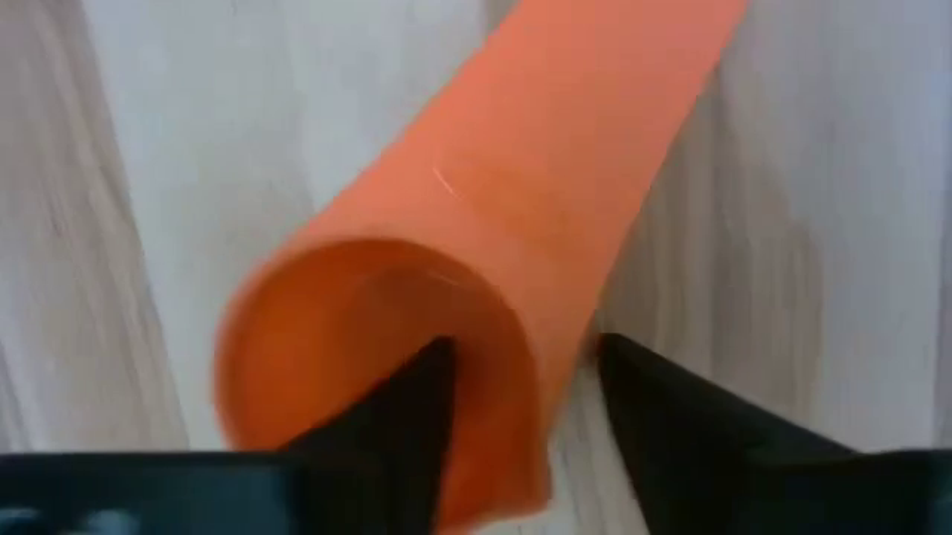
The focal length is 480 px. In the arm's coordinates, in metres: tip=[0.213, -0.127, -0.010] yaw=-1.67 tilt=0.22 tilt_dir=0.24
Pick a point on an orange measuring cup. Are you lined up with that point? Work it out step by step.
Orange measuring cup: at (446, 268)
Going straight down, the gripper lands at: (524, 356)
Gap right in the image ≈ -0.016 m
Gap up in the image ≈ 0.022 m
Image right, in the arm's axes = (cos(yaw), sin(yaw)) = (cos(-1.67), sin(-1.67)) = (-0.099, -0.995)
Image up, in the arm's axes = (-sin(yaw), cos(yaw)) = (0.995, -0.099)
Move = gap right * image right + gap up * image up = -0.016 * (-0.099, -0.995) + 0.022 * (0.995, -0.099) = (0.023, 0.014) m
New position = tip + move = (0.213, -0.127) + (0.023, 0.014) = (0.236, -0.113) m
Length of the move = sqrt(0.023^2 + 0.014^2) = 0.027 m
Lined up (within 0.02 m)? 0.027 >= 0.02, so no
